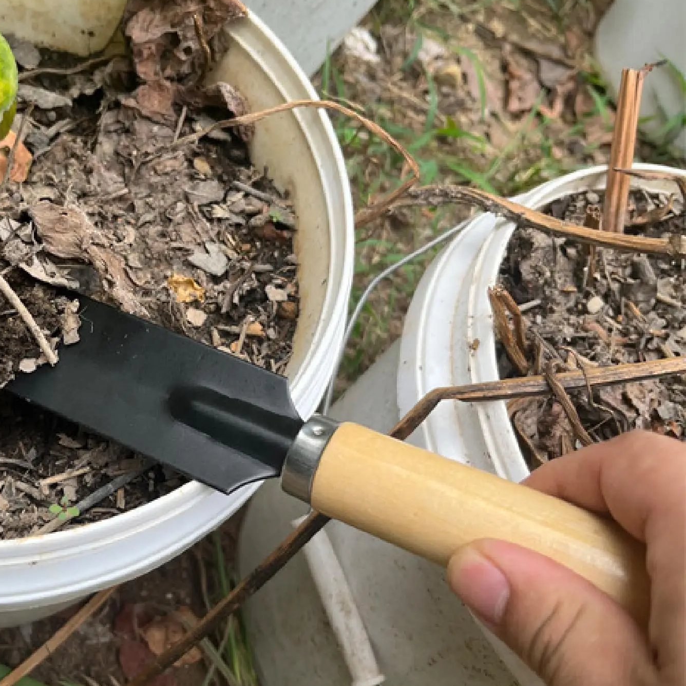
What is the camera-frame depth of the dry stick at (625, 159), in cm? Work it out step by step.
Edge pixels: (634, 68), (611, 231)
True size across the view ≈ 6.5 cm
Apparent size = √((634 − 611)² + (231 − 68)²) = 165 px
Focal length ≈ 890 px
Depth = focal length × true size / apparent size = 890 × 6.5 / 165 = 35.1 cm
